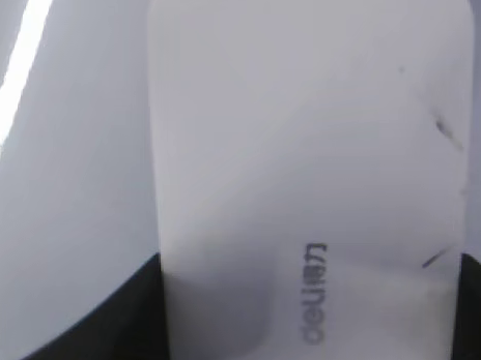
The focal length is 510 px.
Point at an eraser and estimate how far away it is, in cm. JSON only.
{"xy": [308, 186], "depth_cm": 9.5}
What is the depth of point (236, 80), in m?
0.092
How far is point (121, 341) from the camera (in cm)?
8.2
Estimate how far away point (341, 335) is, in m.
0.103
